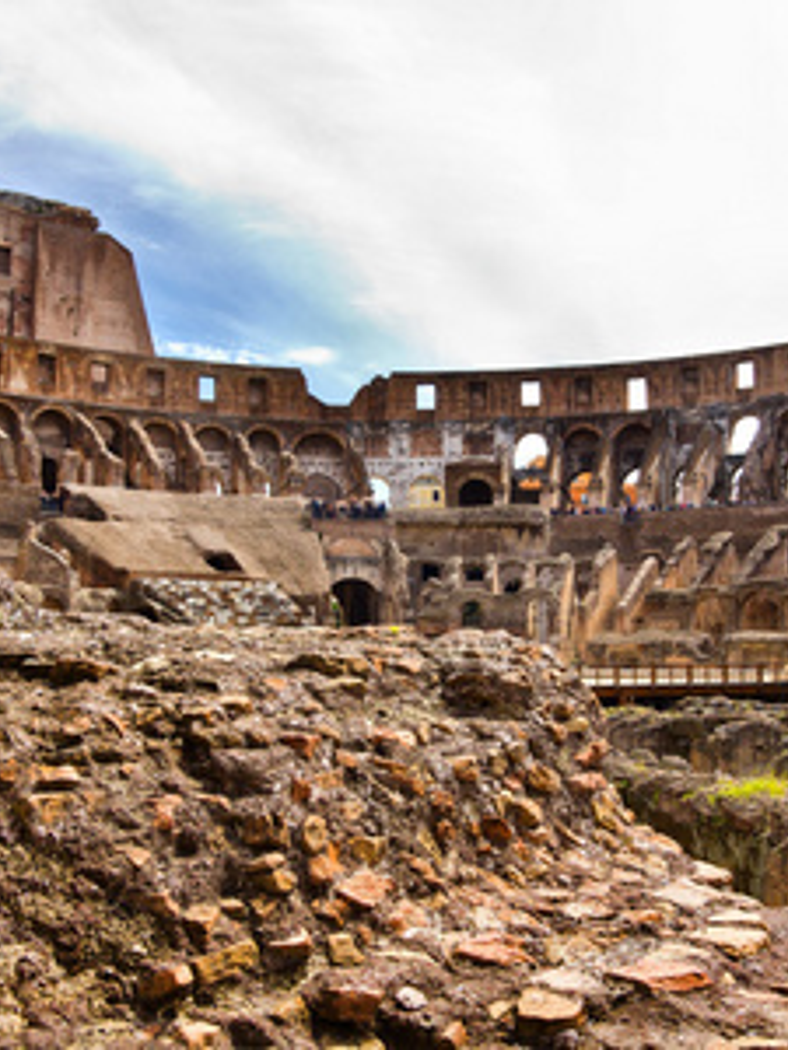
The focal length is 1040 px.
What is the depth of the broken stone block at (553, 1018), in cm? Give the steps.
Opposite edges: (512, 1015), (586, 1015)
Actual size ≈ 34.4 cm
Apparent size = 586 − 512 = 74 px
Depth = focal length × actual size ÷ apparent size = 1040 × 34.4 ÷ 74 = 483.5 cm
